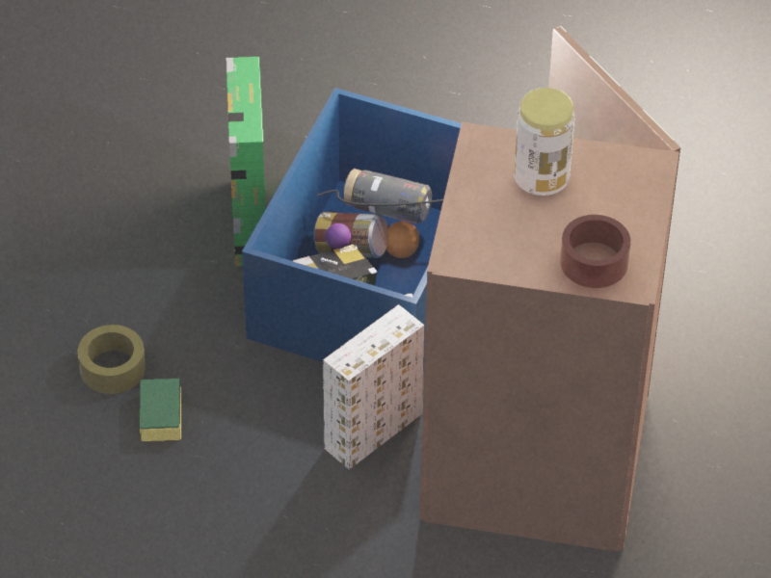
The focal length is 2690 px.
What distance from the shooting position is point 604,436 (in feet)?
13.142

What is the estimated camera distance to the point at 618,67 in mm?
4922

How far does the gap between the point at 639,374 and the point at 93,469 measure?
3.131 feet

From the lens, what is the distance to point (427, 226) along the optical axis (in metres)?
4.658

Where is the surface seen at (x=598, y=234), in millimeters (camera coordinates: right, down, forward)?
(302, -78, 3828)

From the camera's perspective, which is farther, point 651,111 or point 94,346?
point 651,111

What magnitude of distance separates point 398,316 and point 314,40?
899 mm

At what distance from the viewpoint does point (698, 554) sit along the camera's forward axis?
165.95 inches

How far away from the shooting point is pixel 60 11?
16.432 ft

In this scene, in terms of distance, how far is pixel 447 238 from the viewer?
3.845 m

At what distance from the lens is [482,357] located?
392.0 cm

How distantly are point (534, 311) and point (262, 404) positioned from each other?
28.80 inches

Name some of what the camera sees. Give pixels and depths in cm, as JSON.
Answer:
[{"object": "box", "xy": [373, 386], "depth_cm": 421.5}]

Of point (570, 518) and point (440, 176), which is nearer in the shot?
point (570, 518)

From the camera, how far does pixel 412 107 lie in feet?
15.917

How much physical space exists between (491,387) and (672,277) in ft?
2.377

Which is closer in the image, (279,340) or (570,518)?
(570,518)

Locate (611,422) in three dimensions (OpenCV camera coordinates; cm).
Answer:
(33.4, 19.7, 397.7)
